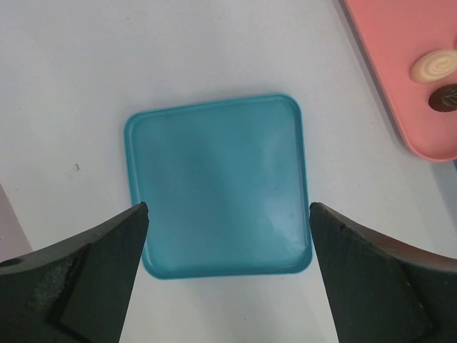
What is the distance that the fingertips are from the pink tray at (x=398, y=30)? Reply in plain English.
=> My estimate: 24.1 centimetres.
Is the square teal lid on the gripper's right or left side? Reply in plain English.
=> Confirmed: left.
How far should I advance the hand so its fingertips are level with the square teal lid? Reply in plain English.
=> About 10.9 centimetres along the axis.
